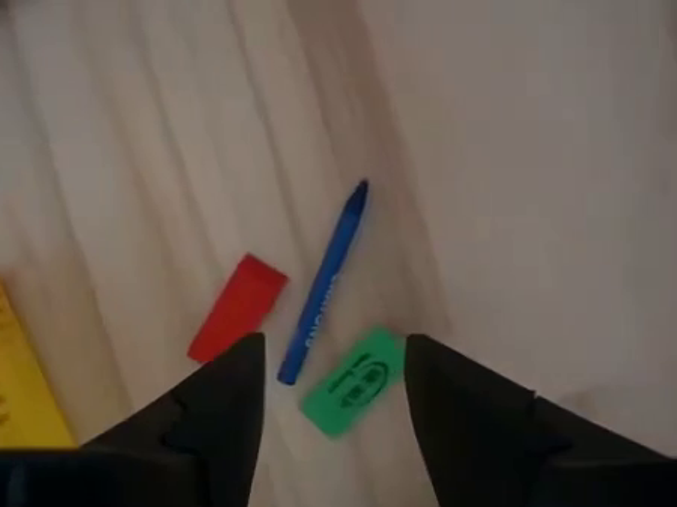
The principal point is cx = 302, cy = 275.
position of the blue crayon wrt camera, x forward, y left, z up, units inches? (7.9, -0.4, -0.1)
